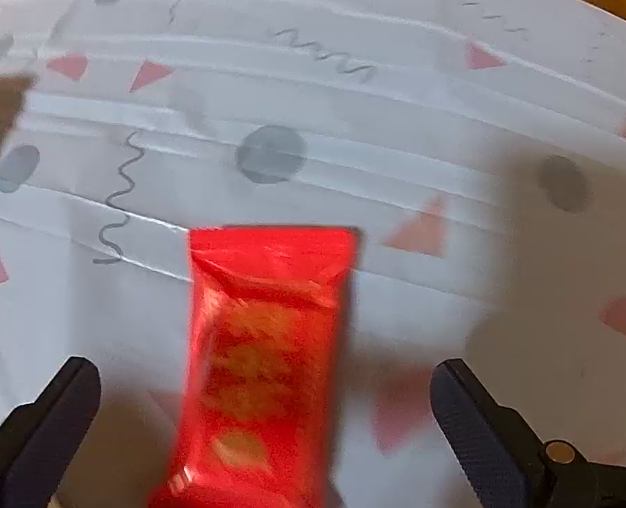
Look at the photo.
How much is the distance from the white tablecloth at (473, 144) to point (194, 104) (mm)?
Answer:
Approximately 137 mm.
How far would I have to move to get from point (205, 441) to point (437, 223) in a straight line (mm)?
Answer:
Around 121 mm.
As seen in the photo, which lies farther from the camera: point (318, 333) or point (187, 103)?
Answer:
Point (187, 103) is further.
If I'm looking through this camera, how far away is the white tablecloth at (473, 144) (mm)?
Answer:
It's 184 mm away.
Estimate the distance from the camera to point (123, 138). Measure in mm.
Answer:
Roughly 189 mm from the viewpoint.
please estimate depth for point (437, 223)
Measure in mm.
Answer:
About 170 mm.
Which is the far one, point (342, 342) or point (194, 104)?
Answer:
It's point (194, 104).
